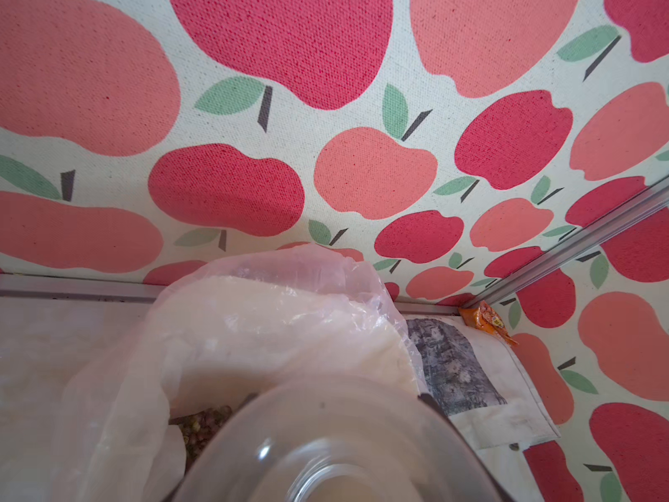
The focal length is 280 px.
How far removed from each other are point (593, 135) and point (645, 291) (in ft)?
1.095

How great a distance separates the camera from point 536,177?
0.458 metres

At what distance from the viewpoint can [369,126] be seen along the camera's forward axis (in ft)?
1.077

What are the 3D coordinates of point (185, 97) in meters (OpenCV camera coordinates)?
(-0.139, -0.135, 0.262)

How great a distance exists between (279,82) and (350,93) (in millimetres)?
75

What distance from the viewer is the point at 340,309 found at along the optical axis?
23.2cm

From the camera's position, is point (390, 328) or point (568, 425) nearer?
point (390, 328)

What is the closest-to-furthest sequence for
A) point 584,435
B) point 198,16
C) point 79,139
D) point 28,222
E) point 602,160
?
point 198,16 < point 79,139 < point 28,222 < point 602,160 < point 584,435

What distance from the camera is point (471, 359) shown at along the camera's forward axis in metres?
0.540

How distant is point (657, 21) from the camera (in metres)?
0.301

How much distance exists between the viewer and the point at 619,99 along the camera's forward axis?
37.2cm

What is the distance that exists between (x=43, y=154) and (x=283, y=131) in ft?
0.754

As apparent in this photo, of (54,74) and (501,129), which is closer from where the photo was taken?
(54,74)

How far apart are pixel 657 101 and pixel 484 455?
0.622 metres

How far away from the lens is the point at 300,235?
1.466 ft

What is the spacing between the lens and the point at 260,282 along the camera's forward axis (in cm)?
20.4

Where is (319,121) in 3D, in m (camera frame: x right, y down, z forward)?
(-0.016, -0.136, 0.311)
